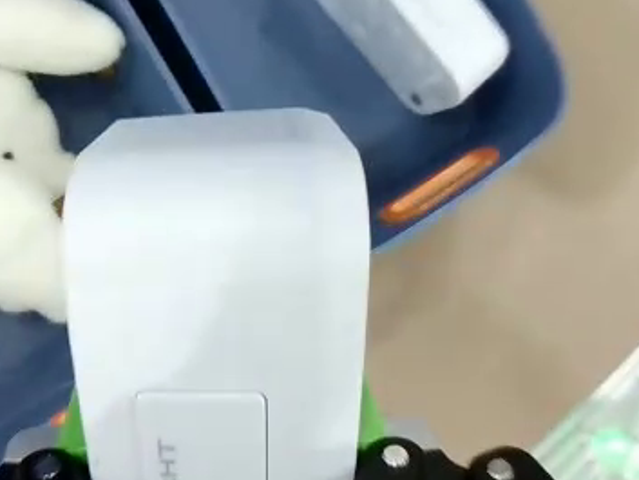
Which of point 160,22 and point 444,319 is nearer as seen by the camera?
point 160,22

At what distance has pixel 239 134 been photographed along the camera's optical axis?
10.2 centimetres

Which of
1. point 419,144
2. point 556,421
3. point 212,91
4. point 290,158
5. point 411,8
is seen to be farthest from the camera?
point 556,421

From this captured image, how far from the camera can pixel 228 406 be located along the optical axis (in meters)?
0.099

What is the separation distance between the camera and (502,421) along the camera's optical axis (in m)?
0.469

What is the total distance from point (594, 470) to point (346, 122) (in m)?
0.539

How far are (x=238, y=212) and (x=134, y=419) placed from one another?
0.120ft

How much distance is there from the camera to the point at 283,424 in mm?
101

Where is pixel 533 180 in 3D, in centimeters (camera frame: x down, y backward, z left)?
(-4.3, -47.6, -16.1)

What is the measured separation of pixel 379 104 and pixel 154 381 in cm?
34.9

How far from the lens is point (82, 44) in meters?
0.277

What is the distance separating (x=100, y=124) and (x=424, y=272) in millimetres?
231

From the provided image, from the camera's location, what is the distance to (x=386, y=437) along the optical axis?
0.116 meters

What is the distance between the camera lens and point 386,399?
17.00 inches

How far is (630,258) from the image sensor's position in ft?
1.698

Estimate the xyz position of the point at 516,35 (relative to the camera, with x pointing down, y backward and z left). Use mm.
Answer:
(-122, -377, -123)

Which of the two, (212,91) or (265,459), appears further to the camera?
(212,91)

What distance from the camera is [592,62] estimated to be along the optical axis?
504 mm

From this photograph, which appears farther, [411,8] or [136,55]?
[411,8]

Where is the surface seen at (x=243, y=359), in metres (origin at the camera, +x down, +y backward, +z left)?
(0.018, -0.097, 0.011)

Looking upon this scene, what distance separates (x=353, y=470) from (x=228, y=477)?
0.021 meters

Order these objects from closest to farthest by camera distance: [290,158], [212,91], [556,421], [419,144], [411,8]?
[290,158] → [212,91] → [411,8] → [419,144] → [556,421]

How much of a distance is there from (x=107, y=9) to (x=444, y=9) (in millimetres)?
183
